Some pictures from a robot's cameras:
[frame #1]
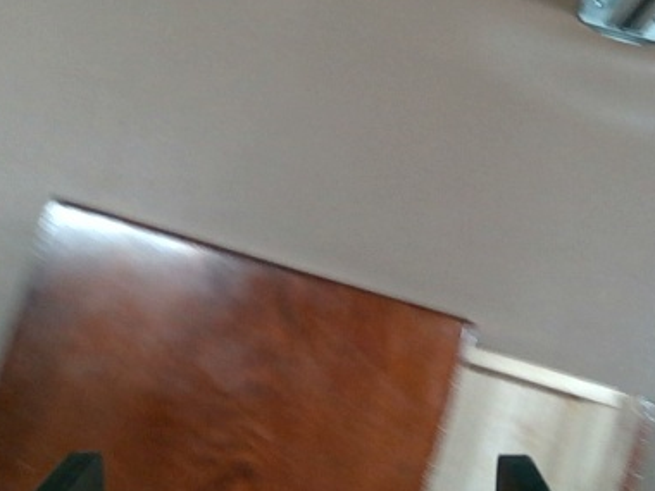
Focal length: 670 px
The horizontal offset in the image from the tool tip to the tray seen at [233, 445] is 50 millimetres to the left.
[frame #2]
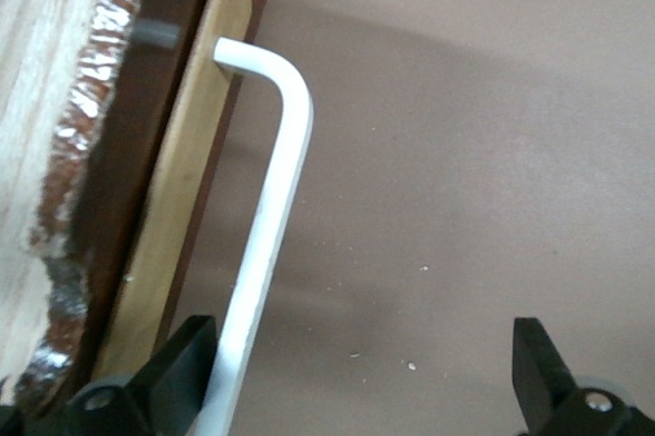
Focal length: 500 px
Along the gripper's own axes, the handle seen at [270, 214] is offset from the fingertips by 24 millimetres to the left, 48 millimetres up and 22 millimetres back.
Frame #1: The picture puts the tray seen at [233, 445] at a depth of 369 millimetres.
